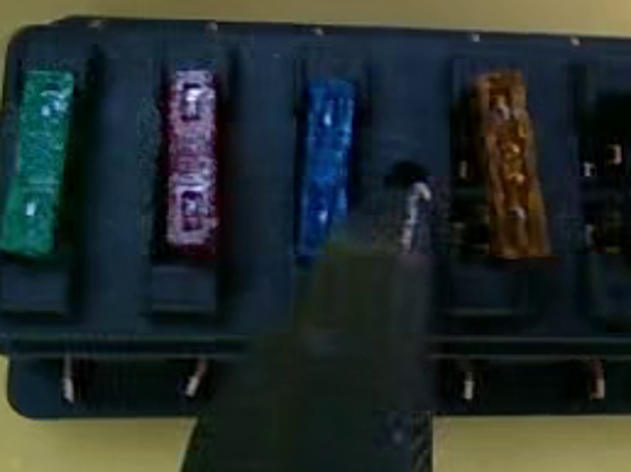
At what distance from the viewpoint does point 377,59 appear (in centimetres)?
11.5

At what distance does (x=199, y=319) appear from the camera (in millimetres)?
112

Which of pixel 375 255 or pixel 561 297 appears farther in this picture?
pixel 561 297

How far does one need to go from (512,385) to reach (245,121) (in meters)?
0.047

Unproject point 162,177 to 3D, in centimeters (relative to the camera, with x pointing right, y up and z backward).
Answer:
(-1.7, 0.7, -11.3)

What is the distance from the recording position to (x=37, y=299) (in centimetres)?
10.9

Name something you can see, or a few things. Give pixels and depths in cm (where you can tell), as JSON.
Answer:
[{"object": "blue fuse", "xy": [326, 165], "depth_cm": 11.1}, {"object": "fuse box", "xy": [390, 189]}, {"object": "green fuse", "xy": [42, 165], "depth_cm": 10.9}, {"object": "amber fuse", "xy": [505, 165], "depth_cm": 10.9}, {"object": "red fuse", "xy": [196, 160], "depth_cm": 11.1}]

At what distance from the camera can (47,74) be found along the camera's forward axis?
111 millimetres

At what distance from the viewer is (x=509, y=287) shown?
11.0 cm

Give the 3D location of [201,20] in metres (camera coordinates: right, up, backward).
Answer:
(-0.016, 0.031, -0.140)

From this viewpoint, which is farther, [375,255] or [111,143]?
[111,143]

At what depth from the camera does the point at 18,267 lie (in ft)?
0.362

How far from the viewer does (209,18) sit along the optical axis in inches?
5.54

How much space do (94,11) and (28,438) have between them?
58mm

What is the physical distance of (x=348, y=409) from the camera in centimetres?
6.7

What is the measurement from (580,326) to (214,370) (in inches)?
1.80
